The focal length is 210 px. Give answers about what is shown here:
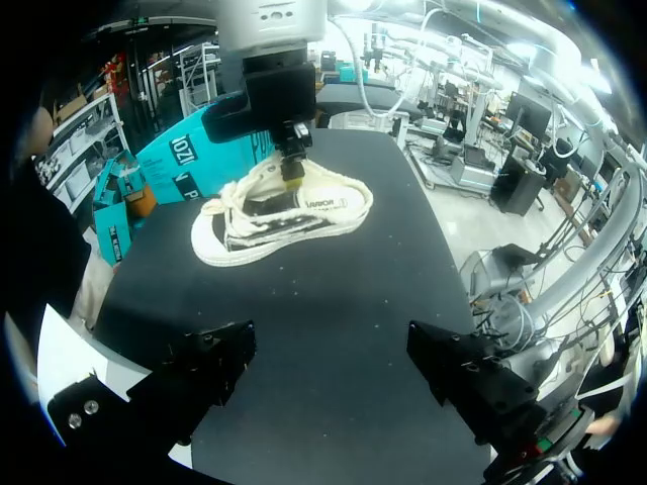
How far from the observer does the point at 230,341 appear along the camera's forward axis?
0.251 feet

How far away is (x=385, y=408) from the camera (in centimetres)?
19.2

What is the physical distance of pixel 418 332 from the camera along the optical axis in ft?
0.301

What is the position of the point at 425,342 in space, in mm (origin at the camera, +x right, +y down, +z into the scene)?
(48, 46, 84)

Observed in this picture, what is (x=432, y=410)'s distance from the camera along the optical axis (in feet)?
0.584

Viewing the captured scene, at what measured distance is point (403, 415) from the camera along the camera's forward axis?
0.181 metres

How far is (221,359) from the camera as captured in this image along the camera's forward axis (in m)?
0.069

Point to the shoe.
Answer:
[284, 212]

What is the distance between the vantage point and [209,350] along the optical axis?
66 millimetres

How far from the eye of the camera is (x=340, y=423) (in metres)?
0.183

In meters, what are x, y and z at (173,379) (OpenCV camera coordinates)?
(-0.051, 0.046, 0.049)
